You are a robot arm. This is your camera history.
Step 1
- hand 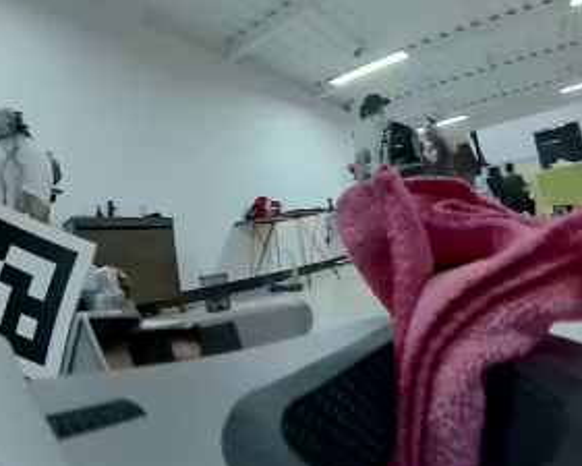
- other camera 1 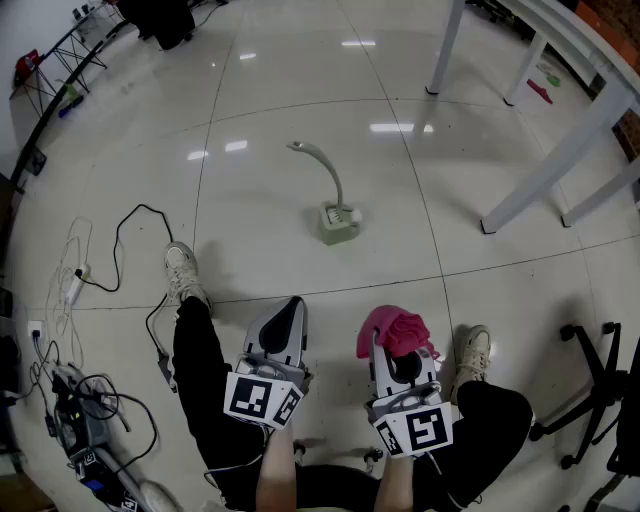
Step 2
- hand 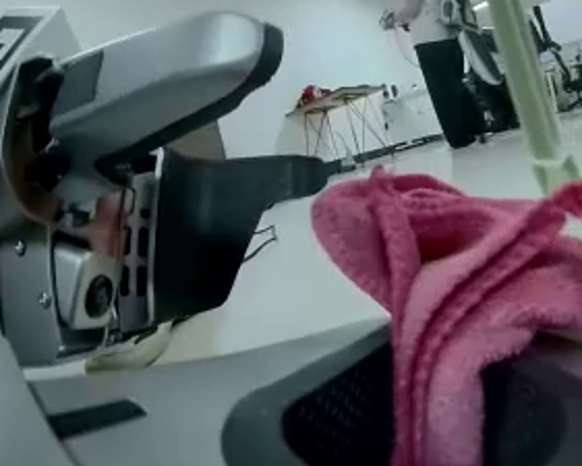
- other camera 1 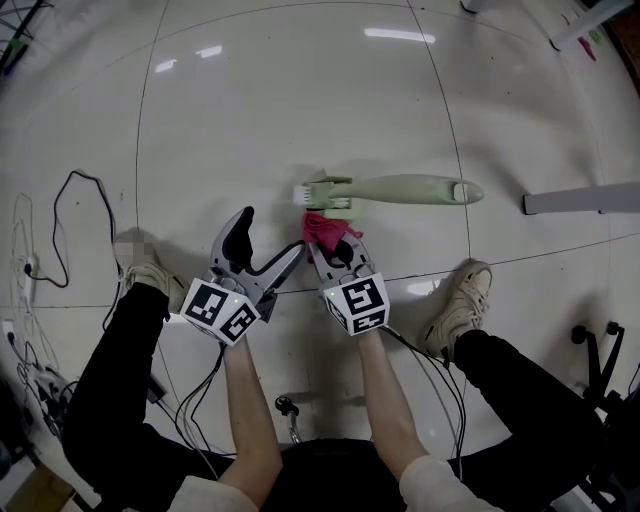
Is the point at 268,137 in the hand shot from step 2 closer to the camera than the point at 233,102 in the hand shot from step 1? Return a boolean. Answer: true
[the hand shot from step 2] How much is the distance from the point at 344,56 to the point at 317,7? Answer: 2.4 ft
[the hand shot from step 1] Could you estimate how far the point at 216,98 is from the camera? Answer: 12.0 ft
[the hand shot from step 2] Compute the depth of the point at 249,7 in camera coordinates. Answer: 10.0 ft
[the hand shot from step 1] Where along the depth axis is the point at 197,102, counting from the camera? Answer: 11.4 ft
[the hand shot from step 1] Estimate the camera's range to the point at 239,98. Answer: 12.7 ft
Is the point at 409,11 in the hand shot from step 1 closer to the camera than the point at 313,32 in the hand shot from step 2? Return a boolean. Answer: true
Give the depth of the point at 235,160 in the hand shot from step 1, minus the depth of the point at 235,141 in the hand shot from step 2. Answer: 2.0 ft
